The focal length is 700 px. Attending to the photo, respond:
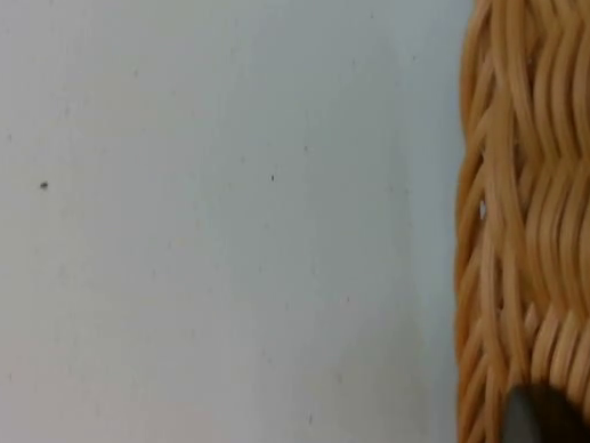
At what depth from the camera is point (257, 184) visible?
0.21m

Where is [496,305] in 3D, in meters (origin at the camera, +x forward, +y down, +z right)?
(0.126, 0.015, 0.037)

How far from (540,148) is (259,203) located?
0.11 meters

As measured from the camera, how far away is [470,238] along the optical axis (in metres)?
0.14

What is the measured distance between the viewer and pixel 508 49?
0.403 feet

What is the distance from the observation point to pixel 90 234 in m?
0.19

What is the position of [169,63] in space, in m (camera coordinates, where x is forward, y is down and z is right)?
(0.200, -0.044, -0.035)

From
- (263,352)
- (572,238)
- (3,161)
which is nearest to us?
(572,238)

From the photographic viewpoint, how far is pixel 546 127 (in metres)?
0.11

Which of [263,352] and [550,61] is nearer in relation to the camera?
[550,61]

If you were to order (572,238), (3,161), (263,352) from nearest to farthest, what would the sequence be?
(572,238) < (3,161) < (263,352)

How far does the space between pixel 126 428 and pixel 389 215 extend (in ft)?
0.35

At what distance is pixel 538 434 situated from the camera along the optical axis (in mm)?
96

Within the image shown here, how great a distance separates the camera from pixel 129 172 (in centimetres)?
19.4

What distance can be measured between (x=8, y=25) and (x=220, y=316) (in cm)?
9.5

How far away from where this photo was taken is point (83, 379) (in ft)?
0.62

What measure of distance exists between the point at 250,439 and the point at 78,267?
0.245 feet

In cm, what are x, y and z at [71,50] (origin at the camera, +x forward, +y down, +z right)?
(18.5, -4.4, -5.7)

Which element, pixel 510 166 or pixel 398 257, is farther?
pixel 398 257

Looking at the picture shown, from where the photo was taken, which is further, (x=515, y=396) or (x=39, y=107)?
(x=39, y=107)

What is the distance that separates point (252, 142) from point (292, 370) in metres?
0.07

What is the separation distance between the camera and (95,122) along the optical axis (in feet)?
0.62

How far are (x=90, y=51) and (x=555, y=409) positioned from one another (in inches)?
5.71
